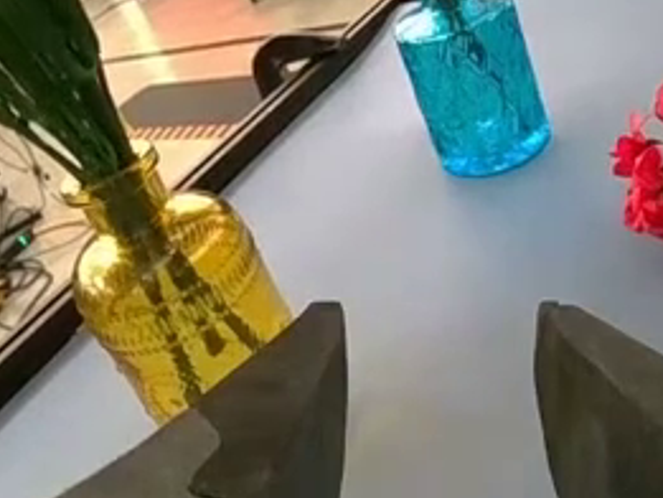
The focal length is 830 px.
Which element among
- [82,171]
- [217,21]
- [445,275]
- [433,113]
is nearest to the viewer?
[82,171]

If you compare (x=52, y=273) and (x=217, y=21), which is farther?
(x=217, y=21)

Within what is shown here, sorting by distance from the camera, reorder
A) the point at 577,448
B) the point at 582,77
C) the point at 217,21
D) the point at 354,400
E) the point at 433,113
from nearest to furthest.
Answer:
1. the point at 577,448
2. the point at 354,400
3. the point at 433,113
4. the point at 582,77
5. the point at 217,21

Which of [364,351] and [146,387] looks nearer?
[146,387]

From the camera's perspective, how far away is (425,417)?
1.003ft

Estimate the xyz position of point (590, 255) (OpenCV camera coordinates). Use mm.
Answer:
(109, 2, 343)

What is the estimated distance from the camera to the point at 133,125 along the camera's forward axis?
3.397m

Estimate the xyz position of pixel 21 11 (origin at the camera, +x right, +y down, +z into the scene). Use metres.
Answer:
(-0.084, -0.065, 0.224)

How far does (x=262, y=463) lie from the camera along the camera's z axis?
66mm

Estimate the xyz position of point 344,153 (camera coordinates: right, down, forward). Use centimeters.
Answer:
(0.9, -6.0, 51.4)

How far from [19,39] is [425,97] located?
0.765 feet

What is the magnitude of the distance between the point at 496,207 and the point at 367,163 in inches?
4.34

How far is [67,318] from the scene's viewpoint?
0.452 metres

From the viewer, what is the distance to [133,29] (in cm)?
477.4

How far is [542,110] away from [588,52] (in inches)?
3.94

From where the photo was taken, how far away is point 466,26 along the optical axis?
1.298ft

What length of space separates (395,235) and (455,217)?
32 millimetres

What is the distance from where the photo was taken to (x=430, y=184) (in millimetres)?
443

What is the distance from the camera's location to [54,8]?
0.229 meters

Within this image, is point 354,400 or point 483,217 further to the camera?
point 483,217

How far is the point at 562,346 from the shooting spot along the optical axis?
9.3 centimetres

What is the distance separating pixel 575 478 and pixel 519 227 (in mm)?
297

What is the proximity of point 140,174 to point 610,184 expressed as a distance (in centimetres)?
22.3
